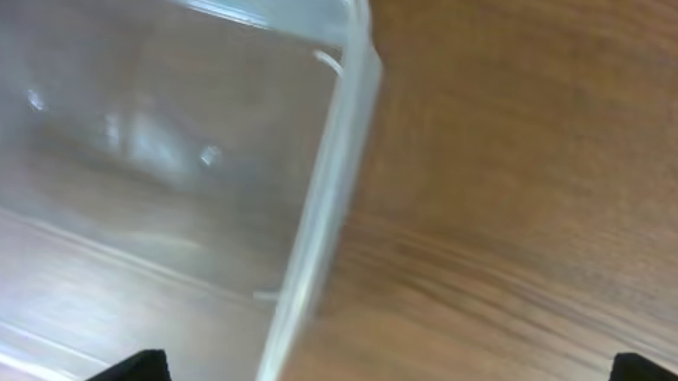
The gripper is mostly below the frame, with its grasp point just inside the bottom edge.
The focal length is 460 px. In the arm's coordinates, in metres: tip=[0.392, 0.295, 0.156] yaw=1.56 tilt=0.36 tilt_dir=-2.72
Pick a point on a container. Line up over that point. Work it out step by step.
Container: at (158, 79)
Going straight down, the gripper lands at: (430, 238)
Error right in the image ~ -0.165 m
Error up in the image ~ 0.091 m
Image right, in the arm's axes = (cos(yaw), sin(yaw)) = (cos(1.56), sin(1.56)) = (0.011, 1.000)
Image up, in the arm's axes = (-sin(yaw), cos(yaw)) = (-1.000, 0.011)
Move = error right * image right + error up * image up = -0.165 * (0.011, 1.000) + 0.091 * (-1.000, 0.011) = (-0.093, -0.164) m
New position = tip + move = (0.392, 0.295) + (-0.093, -0.164) = (0.299, 0.131) m
Length of the move = sqrt((-0.093)**2 + (-0.164)**2) = 0.189 m
Lined up before moving (within 0.02 m)? 0.189 >= 0.02, so no
